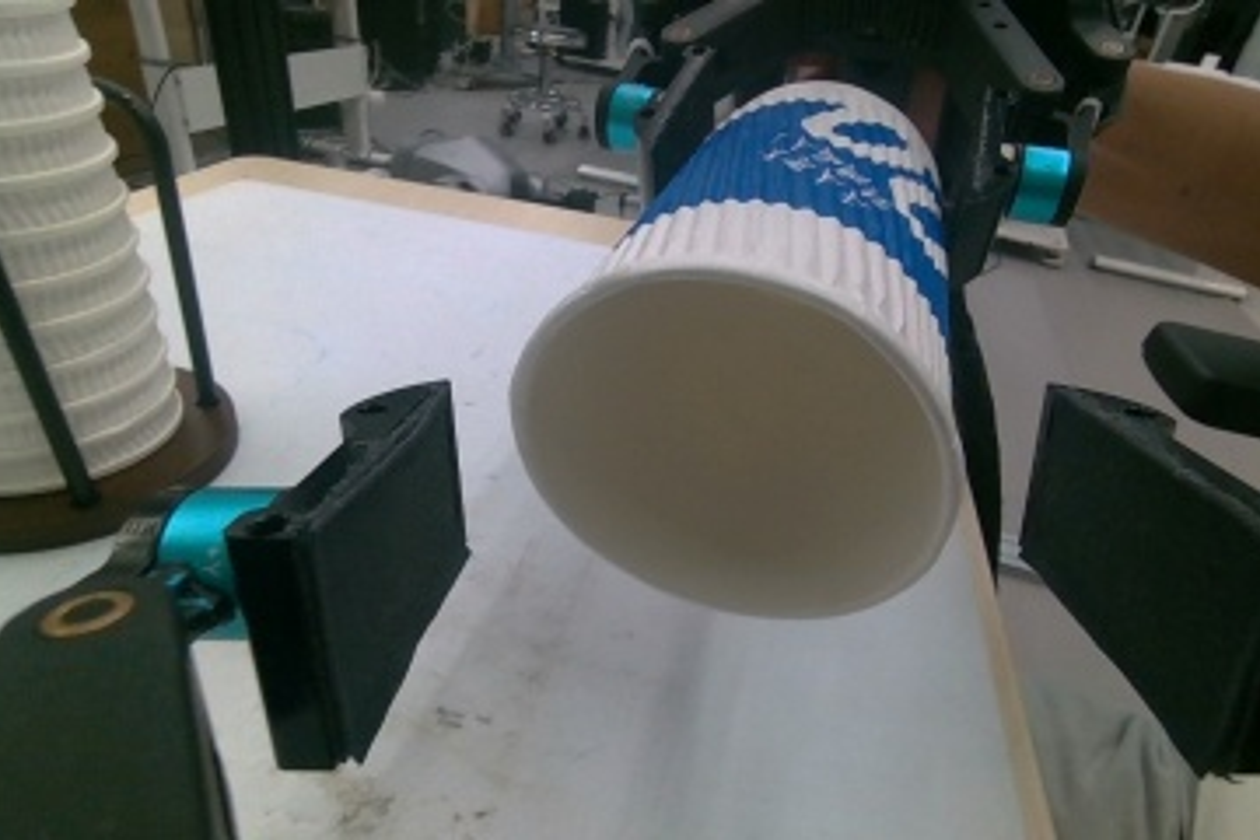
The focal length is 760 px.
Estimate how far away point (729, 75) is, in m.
0.19
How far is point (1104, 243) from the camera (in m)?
3.03
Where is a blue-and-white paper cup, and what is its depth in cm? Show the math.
Position in the image: (733, 418)
Opposite edges: (516, 372), (942, 339)
Span in the image = sqrt((942 - 516)**2 + (372 - 339)**2) = 427 px
True span ~ 5.9 cm
Depth = focal length * true span / span in the image = 760 * 5.9 / 427 = 10.5 cm
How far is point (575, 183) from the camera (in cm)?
265.4
